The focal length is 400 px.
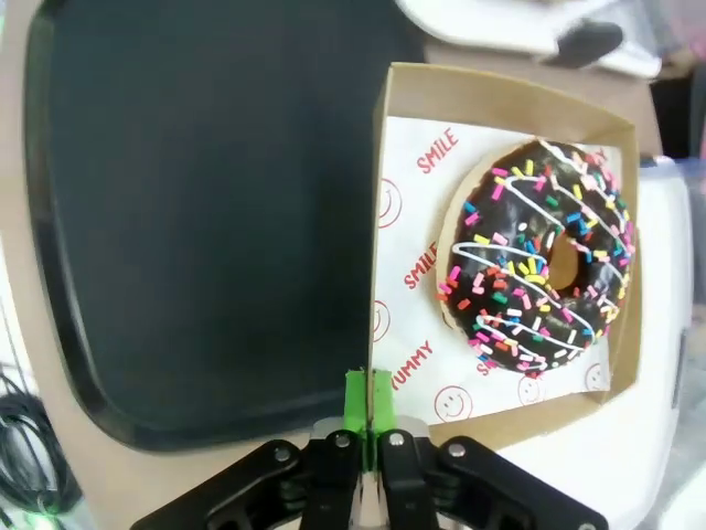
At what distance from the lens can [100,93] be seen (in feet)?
0.684

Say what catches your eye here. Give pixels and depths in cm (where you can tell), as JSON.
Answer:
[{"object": "tray", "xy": [199, 198], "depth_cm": 22.2}, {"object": "holder", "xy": [381, 221]}]

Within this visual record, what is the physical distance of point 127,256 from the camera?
0.724 ft

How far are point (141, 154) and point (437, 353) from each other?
0.202m

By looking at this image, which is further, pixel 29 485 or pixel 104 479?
pixel 29 485

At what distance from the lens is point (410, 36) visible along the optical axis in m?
0.221

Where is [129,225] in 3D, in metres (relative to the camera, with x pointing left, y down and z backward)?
(0.132, -0.032, -0.220)

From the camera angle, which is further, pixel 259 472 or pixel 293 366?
pixel 293 366

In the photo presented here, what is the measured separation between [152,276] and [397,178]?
0.160 meters

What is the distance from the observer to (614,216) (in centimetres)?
13.4

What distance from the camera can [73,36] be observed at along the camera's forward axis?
0.192 m

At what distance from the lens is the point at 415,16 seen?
22.0cm

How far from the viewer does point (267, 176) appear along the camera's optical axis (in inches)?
8.79

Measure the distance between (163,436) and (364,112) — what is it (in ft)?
0.788

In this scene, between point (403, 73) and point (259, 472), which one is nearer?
point (259, 472)

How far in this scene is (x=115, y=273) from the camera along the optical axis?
0.219 meters

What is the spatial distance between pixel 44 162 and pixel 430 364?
25.5 cm

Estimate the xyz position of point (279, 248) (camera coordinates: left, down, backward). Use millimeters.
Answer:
(39, -16, -228)
